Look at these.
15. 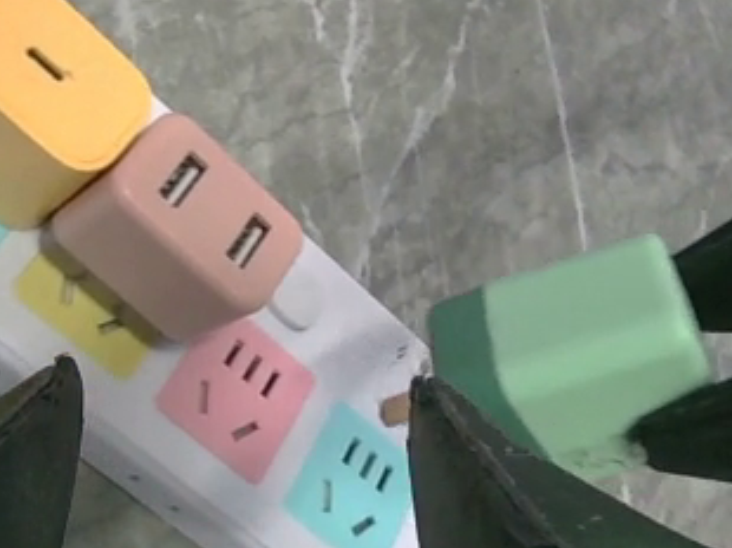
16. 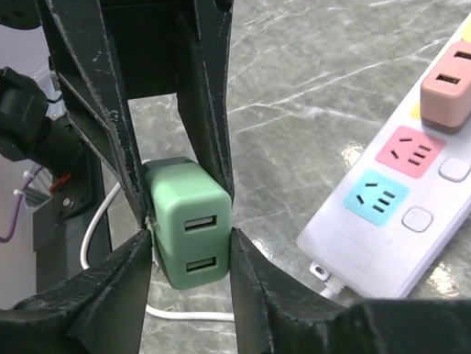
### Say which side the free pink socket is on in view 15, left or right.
left

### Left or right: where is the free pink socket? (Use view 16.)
right

